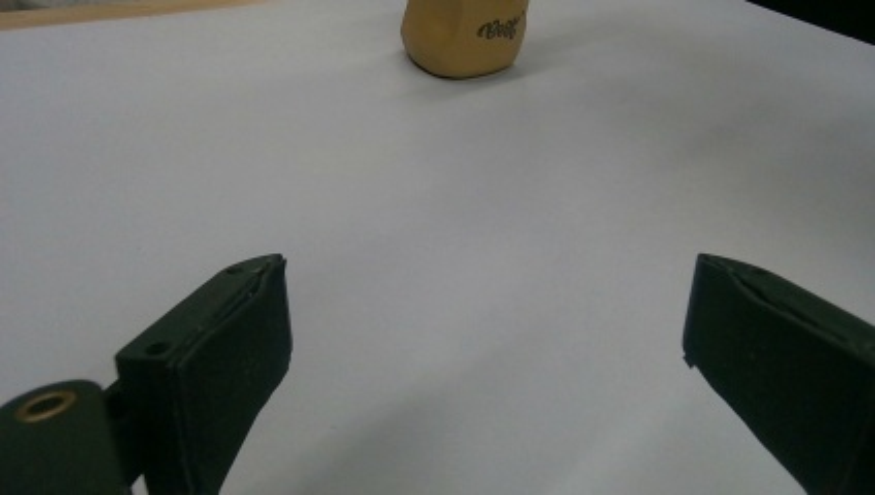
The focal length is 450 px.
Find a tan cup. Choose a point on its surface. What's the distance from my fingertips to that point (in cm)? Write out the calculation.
Where the fingertips would meet: at (476, 277), depth ~ 11.4 cm
Tan cup: at (461, 34), depth ~ 27.6 cm
Forward = object depth - fingertip depth = 27.6 - 11.4 = 16.2 cm
Right of the fingertips ~ 0.5 cm
Down from the fingertips ~ -14.0 cm
Straight-line distance = sqrt(forward**2 + right**2 + down**2) = sqrt(16.2**2 + 0.5**2 + (-14.0)**2) = 21.4 cm
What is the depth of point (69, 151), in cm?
20.8
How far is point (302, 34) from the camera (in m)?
0.328
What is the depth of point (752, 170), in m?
0.263
